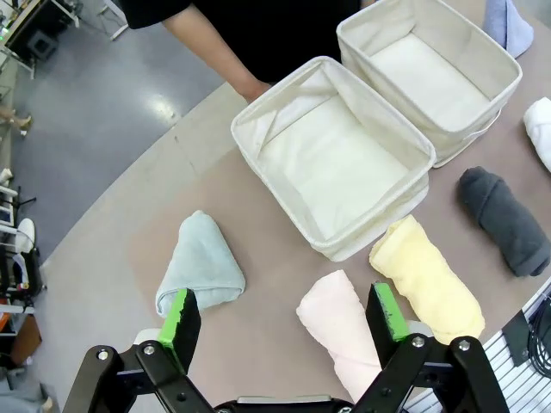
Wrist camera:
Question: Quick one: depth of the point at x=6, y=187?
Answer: The camera is 2587 millimetres from the point at x=6, y=187.

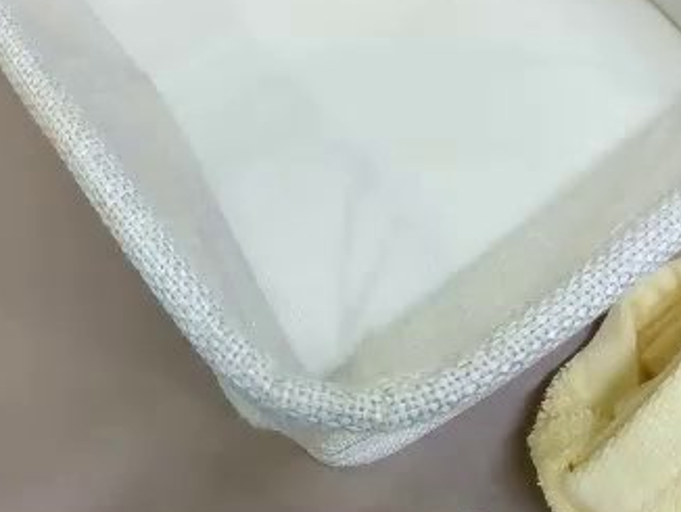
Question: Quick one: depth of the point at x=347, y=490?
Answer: The camera is 235 millimetres from the point at x=347, y=490.

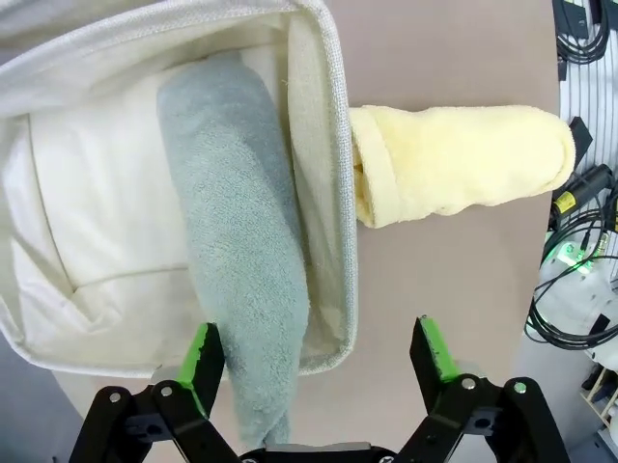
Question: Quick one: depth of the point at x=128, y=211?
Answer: The camera is 286 millimetres from the point at x=128, y=211.

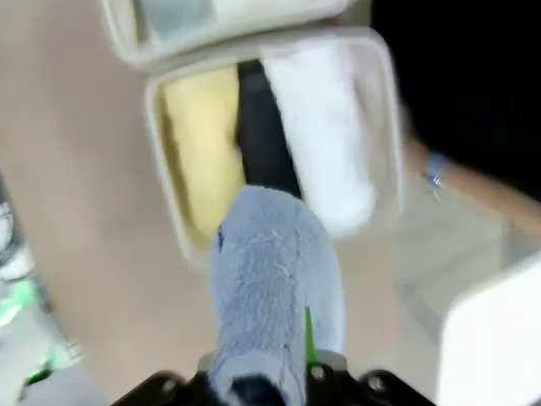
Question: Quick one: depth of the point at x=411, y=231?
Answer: The camera is 1696 millimetres from the point at x=411, y=231.

